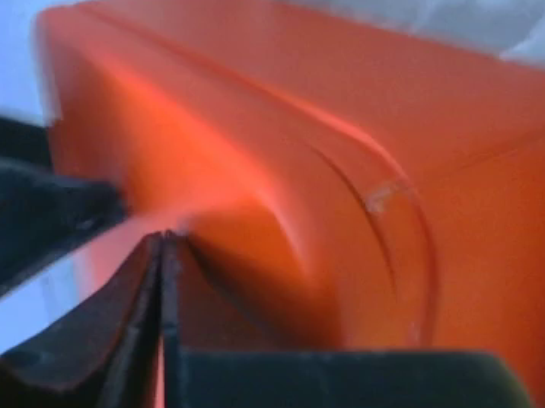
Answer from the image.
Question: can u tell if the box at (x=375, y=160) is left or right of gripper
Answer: Right

